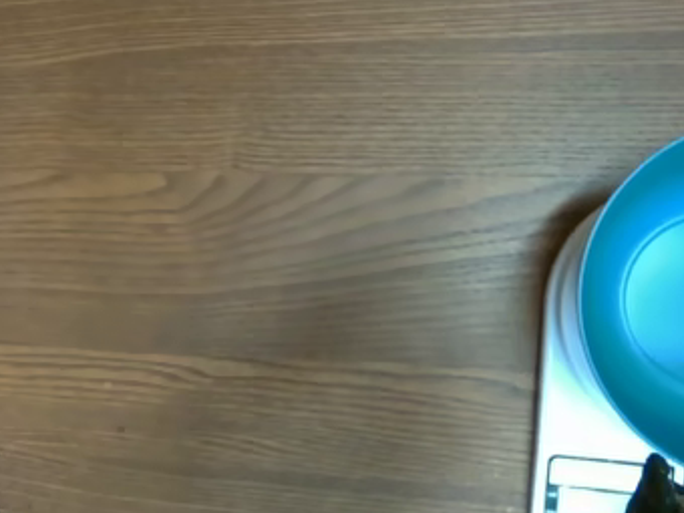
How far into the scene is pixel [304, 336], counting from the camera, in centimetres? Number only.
42.4

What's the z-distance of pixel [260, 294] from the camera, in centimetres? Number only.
43.1

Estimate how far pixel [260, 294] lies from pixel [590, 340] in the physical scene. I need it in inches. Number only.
8.2

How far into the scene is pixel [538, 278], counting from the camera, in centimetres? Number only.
40.7

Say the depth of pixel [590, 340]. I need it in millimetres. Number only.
314

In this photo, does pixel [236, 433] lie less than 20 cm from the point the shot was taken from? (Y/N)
N

